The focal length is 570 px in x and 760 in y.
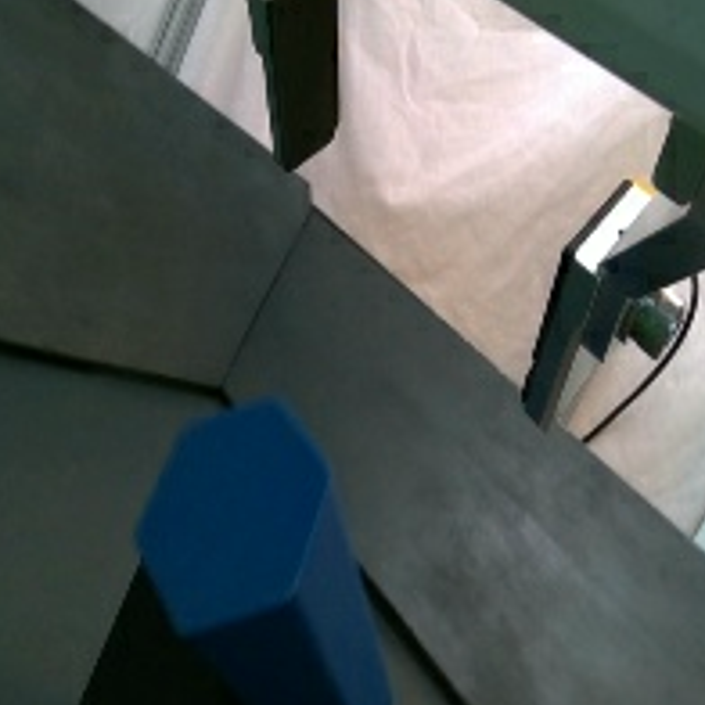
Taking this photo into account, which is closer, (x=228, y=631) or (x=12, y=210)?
(x=228, y=631)

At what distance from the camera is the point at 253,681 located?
0.15 metres

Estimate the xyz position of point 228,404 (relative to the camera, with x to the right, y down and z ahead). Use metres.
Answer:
(-0.110, 0.035, 0.506)

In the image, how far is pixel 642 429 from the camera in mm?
531

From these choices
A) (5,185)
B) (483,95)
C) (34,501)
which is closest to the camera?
(34,501)

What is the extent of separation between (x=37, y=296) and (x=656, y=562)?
0.46 meters

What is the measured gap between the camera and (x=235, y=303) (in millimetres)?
533

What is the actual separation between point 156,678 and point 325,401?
1.014 ft

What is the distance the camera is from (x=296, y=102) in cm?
14.5

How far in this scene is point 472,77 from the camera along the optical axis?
68.4 cm

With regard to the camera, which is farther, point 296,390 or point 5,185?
point 296,390

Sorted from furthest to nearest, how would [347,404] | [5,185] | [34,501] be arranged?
[347,404], [5,185], [34,501]

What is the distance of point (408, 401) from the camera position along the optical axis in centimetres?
49.4

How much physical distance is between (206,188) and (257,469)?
410 mm

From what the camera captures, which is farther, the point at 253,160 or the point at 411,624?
the point at 253,160

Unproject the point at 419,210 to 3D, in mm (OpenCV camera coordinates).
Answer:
(80, -126, 669)

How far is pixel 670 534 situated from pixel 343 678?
0.36m

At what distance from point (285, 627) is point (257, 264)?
0.45m

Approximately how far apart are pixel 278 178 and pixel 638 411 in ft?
1.34

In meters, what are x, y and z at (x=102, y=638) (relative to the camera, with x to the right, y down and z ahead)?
(-0.108, 0.093, 0.245)

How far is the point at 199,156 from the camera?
20.29 inches

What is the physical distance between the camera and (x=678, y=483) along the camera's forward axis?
20.03 inches

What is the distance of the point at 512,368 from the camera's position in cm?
60.6
